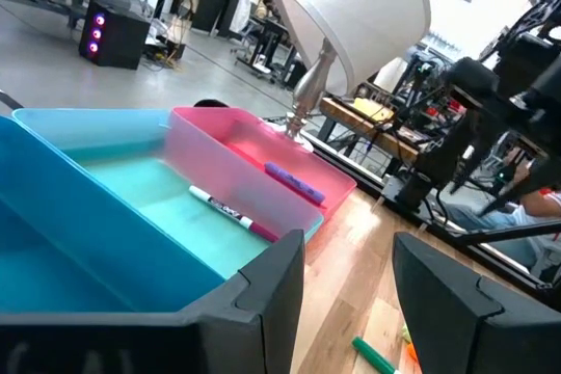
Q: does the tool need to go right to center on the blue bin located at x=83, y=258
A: no
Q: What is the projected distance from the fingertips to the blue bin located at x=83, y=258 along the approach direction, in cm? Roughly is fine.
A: 13
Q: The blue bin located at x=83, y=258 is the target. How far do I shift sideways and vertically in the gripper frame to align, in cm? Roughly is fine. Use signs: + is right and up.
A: -20, -8
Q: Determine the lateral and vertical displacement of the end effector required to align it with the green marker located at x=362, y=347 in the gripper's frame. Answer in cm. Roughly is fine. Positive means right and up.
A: 3, -20
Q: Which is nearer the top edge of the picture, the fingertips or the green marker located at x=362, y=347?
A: the fingertips
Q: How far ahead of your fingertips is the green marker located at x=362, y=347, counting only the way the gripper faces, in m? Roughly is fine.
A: 0.16
